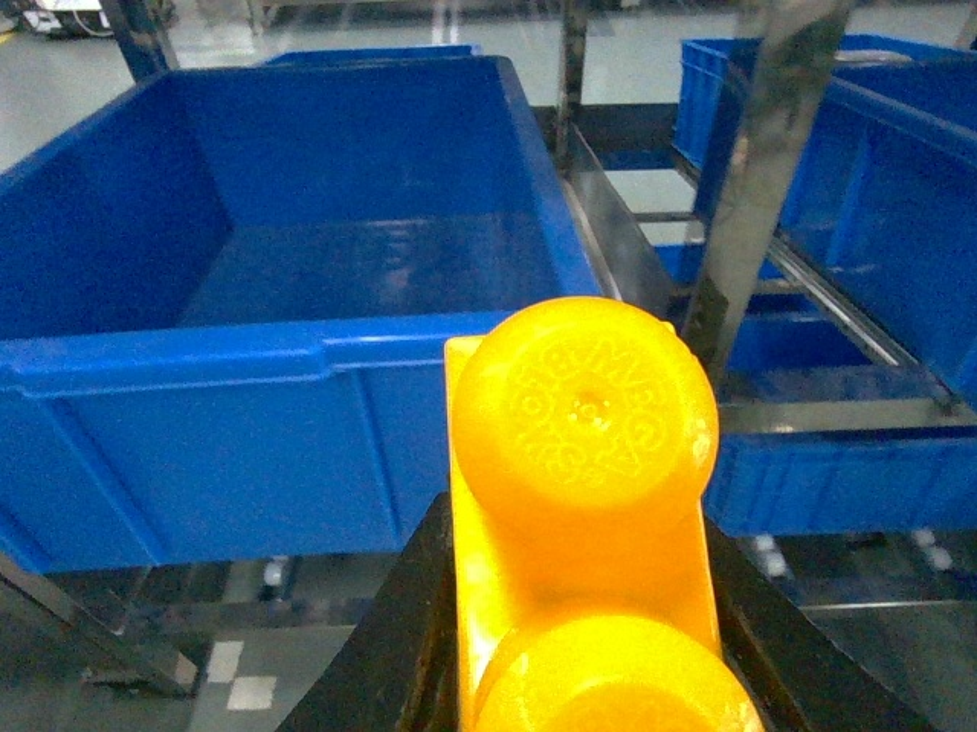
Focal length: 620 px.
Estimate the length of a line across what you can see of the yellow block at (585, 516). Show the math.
True size ≈ 3.0 cm
Edges: (453, 521), (702, 513)
Size in pixels = √((702 - 453)² + (521 - 513)²) = 249 px
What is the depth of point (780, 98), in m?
0.300
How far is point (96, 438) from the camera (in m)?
0.287
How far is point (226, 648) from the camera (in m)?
1.083
